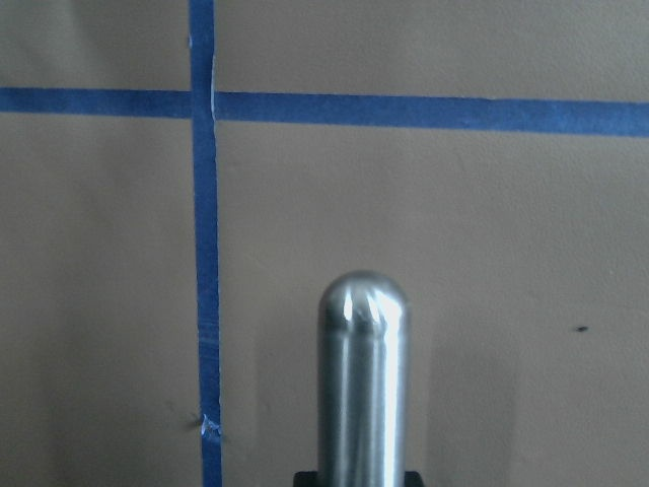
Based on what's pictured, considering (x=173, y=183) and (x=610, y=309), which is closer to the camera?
(x=610, y=309)

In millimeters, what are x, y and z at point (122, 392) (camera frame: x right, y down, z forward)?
(-91, 66, 213)

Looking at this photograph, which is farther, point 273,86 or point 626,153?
point 273,86

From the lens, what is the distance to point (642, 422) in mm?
159

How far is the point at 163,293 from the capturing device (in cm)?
19.5

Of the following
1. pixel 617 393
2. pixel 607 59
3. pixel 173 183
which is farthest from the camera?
pixel 173 183

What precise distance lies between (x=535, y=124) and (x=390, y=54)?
0.166ft

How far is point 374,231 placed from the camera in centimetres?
16.7

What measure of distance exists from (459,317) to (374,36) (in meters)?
0.099

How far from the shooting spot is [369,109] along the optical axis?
0.158m

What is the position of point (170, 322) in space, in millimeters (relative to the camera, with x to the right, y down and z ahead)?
(-64, 32, 197)

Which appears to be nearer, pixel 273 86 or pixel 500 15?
pixel 500 15

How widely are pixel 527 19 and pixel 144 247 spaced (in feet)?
0.522

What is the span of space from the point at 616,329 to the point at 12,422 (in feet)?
0.892

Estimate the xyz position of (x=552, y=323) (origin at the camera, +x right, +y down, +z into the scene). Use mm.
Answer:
(76, 26, 159)

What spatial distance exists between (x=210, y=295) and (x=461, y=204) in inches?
4.05

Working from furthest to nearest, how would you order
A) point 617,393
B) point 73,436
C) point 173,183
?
point 73,436 > point 173,183 > point 617,393

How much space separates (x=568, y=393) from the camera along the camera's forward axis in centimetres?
16.3

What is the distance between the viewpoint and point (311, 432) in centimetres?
19.2

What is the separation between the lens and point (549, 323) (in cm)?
15.9

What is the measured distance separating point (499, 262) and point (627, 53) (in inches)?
2.82

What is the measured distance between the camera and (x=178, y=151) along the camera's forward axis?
0.587 ft

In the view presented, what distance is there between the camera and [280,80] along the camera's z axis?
0.163 m
